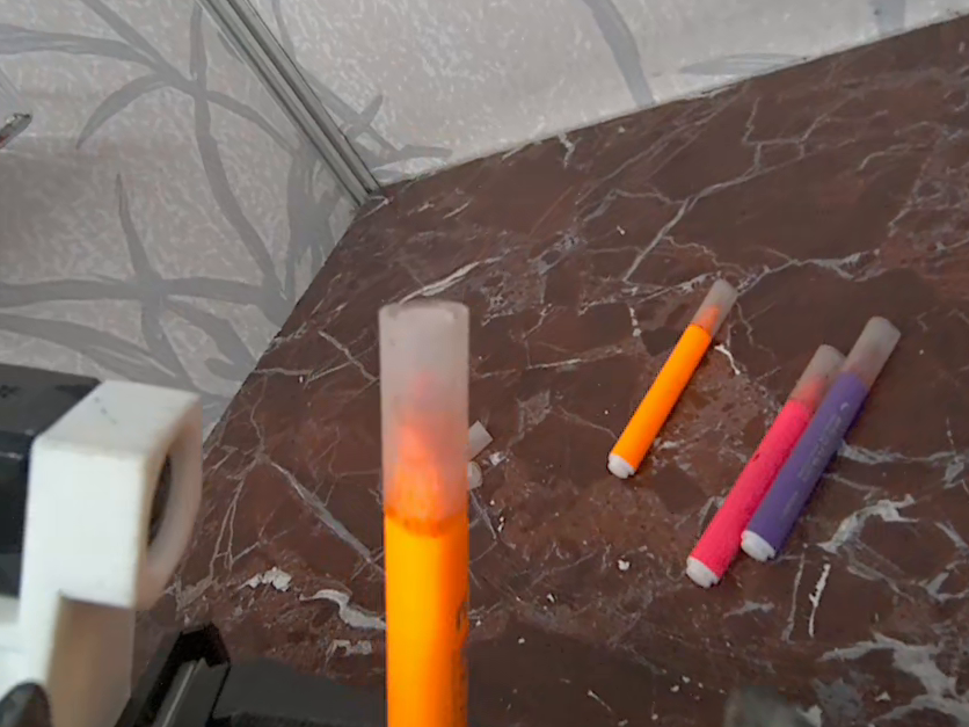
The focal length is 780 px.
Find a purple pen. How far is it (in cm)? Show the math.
Location: (773, 521)
Edge pixels: (753, 557), (888, 322)
Size in the image = √((888 − 753)² + (557 − 322)²) = 271 px
Physical size ≈ 13.5 cm
Depth = focal length × physical size / size in the image = 780 × 13.5 / 271 = 38.9 cm
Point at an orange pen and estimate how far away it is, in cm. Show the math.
Location: (720, 299)
Edge pixels: (615, 474), (729, 284)
Size in the image = √((729 − 615)² + (474 − 284)²) = 222 px
Physical size ≈ 13.6 cm
Depth = focal length × physical size / size in the image = 780 × 13.6 / 222 = 47.8 cm
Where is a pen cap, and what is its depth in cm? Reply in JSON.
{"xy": [882, 337], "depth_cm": 39.1}
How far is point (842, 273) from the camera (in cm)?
44.8
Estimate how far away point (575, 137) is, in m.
0.75
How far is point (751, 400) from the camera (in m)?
0.42
